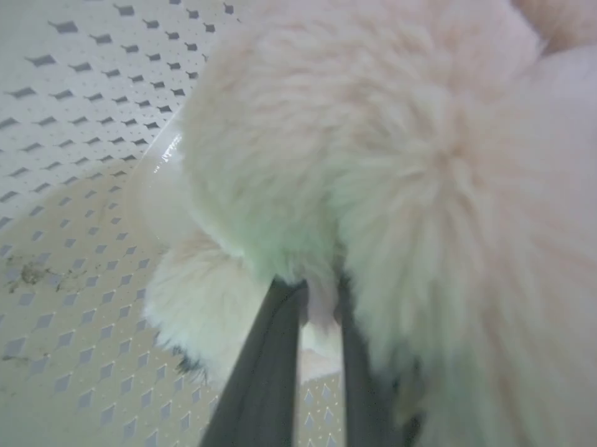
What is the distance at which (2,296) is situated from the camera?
148 mm

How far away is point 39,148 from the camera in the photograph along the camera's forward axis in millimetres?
144

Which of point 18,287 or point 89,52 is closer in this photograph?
point 89,52

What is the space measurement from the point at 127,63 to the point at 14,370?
0.481 feet

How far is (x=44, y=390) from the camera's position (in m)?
0.145

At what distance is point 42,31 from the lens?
3.94 inches

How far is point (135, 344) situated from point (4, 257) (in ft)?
0.266

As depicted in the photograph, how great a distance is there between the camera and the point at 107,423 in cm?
15.6

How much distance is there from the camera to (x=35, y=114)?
0.127 meters

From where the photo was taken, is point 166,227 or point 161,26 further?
point 166,227

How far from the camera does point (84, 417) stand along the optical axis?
0.150m

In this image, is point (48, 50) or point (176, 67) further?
point (176, 67)

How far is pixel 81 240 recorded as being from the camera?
0.191m

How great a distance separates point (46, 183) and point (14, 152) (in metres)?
0.033

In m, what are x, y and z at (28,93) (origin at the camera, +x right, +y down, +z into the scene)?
(-0.100, -0.049, 0.117)

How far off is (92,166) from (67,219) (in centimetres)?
3.4

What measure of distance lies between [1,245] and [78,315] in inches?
1.98

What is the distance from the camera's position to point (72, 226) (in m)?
0.187

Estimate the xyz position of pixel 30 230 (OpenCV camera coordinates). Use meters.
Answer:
(-0.137, 0.003, 0.164)

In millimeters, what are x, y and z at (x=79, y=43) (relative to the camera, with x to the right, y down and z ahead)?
(-81, -67, 115)

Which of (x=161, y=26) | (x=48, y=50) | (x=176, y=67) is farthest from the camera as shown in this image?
(x=176, y=67)

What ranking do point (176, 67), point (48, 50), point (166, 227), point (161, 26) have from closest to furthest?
point (48, 50) → point (161, 26) → point (176, 67) → point (166, 227)

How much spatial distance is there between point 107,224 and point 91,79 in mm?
101
